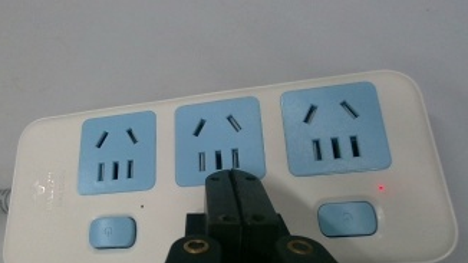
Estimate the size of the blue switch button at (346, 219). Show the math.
Physical size ≈ 1.8 cm
Edges: (319, 221), (375, 217)
Apparent size = √((375 - 319)² + (221 - 217)²) = 56 px
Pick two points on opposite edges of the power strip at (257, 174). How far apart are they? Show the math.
Physical size ≈ 16.3 cm
Edges: (14, 187), (439, 165)
Apparent size = √((439 - 14)² + (187 - 165)²) = 426 px
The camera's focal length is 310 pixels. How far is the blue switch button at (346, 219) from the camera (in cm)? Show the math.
Depth = focal length × physical size / apparent size = 310 × 1.8 / 56 = 10.0 cm
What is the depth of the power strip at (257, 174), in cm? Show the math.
Depth = focal length × physical size / apparent size = 310 × 16.3 / 426 = 11.9 cm
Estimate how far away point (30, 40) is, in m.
0.200
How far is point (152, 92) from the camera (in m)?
0.168
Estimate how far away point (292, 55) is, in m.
0.156
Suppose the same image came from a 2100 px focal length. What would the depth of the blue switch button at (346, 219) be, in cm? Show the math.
Depth = focal length × physical size / apparent size = 2100 × 1.8 / 56 = 67.5 cm
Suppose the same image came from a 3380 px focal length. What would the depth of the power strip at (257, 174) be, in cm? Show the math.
Depth = focal length × physical size / apparent size = 3380 × 16.3 / 426 = 129.3 cm
